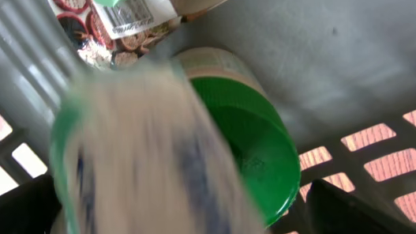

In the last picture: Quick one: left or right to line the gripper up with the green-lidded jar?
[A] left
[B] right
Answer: [B]
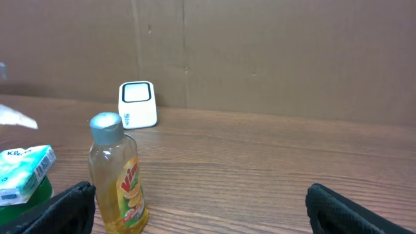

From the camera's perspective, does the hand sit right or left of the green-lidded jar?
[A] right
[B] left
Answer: [A]
